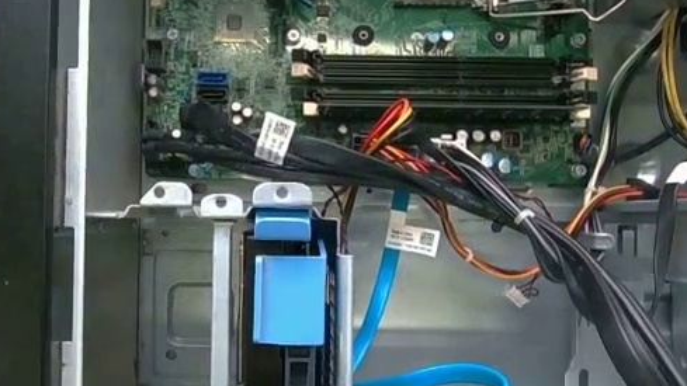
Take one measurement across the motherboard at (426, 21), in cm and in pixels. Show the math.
True size ≈ 24.4 cm
Edges: (148, 21), (587, 21)
Size in the image = 587 - 148 = 439 px
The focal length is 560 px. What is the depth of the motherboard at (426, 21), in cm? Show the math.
Distance from the camera = focal length * true size / size in the image = 560 * 24.4 / 439 = 31.1 cm
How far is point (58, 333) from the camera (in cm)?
15.4
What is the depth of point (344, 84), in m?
0.301
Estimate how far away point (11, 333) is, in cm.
14.9
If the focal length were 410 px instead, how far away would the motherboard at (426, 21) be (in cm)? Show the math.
Distance from the camera = focal length * true size / size in the image = 410 * 24.4 / 439 = 22.8 cm
